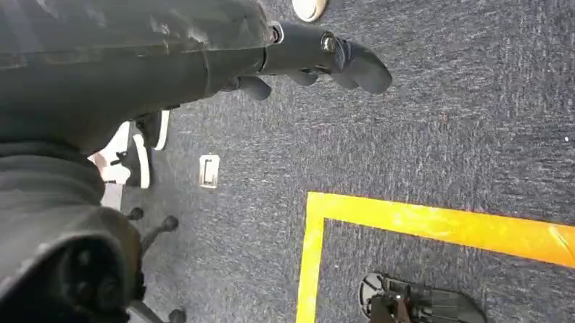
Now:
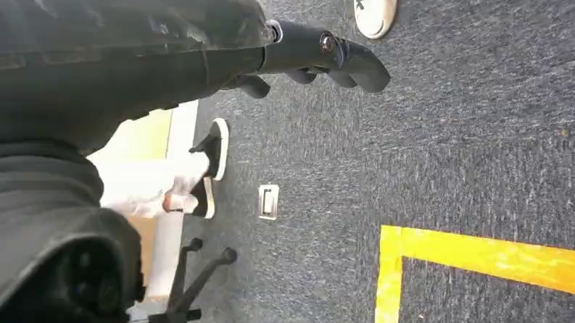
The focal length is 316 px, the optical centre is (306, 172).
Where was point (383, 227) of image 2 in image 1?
[310, 193]
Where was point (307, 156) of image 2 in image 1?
[245, 129]
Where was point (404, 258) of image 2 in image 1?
[325, 220]
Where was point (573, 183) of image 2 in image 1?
[447, 157]
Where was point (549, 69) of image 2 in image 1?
[439, 65]
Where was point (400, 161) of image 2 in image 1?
[325, 136]
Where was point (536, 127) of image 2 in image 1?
[427, 112]
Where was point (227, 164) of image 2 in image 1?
[168, 134]
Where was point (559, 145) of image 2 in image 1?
[440, 127]
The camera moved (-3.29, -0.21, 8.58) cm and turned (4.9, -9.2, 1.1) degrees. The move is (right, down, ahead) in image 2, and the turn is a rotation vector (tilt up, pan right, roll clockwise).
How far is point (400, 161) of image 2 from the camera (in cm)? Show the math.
Match in image 1: (325, 136)
Lens distortion: small
Without the rotation = (325, 136) rotated by (-4.9, 9.2, -1.1) degrees = (376, 162)
Parallax in x = 376 - 400 = -24 px
Pixels from centre = 376 - 306 = 70 px
Depth = (focal length × move right - pixels from centre × move ahead) / parallax = (316 × (-3.29) - 70 × 8.58) / (-24) = (-1039.64 - 600.6) / (-24) = -1640.24 / (-24) = 68.3 cm
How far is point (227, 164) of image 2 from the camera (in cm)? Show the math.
Match in image 1: (168, 134)
Lens distortion: small
Without the rotation = (168, 134) rotated by (-4.9, 9.2, -1.1) degrees = (225, 165)
Parallax in x = 225 - 227 = -2 px, too small to triangulate
Depth by eye ≈ 134.0 cm
